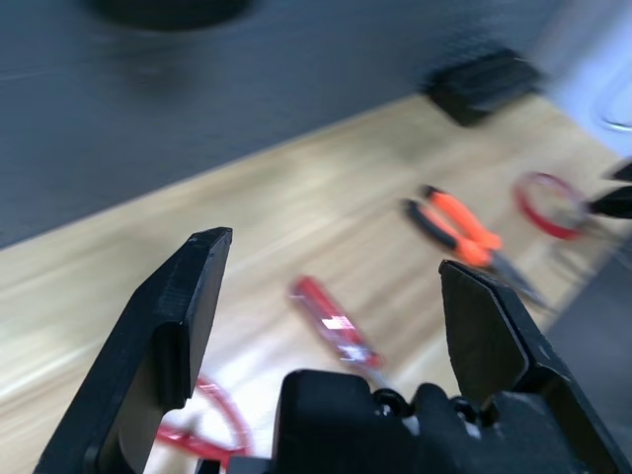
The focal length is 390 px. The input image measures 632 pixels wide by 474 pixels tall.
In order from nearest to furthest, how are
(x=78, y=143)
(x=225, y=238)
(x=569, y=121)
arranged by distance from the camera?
(x=225, y=238) → (x=78, y=143) → (x=569, y=121)

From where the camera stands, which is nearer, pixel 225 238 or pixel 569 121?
pixel 225 238

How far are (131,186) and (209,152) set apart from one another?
6.8 centimetres

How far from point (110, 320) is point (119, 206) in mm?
98

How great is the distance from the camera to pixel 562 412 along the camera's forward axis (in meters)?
0.074

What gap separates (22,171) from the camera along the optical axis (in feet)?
0.759

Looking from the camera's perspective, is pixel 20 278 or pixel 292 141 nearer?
pixel 20 278

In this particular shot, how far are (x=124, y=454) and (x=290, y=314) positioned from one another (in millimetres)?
236

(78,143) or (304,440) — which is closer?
(304,440)

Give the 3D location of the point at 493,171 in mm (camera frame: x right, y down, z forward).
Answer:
(218, -84, 462)

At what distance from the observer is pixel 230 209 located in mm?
357

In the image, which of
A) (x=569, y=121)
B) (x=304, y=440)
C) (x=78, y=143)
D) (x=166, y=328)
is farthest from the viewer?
(x=569, y=121)

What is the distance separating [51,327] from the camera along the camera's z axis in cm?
27.0

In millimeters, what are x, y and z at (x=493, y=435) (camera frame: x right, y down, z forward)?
(29, 31, 61)

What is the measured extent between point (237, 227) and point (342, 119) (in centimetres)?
17.5

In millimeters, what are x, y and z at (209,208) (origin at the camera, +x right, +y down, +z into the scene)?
(-94, -29, 354)

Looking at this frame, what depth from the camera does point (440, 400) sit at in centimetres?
6.5

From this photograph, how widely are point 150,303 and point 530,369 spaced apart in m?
0.082

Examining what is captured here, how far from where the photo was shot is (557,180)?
47.2cm

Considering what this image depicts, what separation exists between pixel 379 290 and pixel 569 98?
801mm

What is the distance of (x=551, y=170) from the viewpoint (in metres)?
0.483

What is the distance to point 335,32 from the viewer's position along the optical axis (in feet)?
1.062

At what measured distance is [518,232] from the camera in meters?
0.405
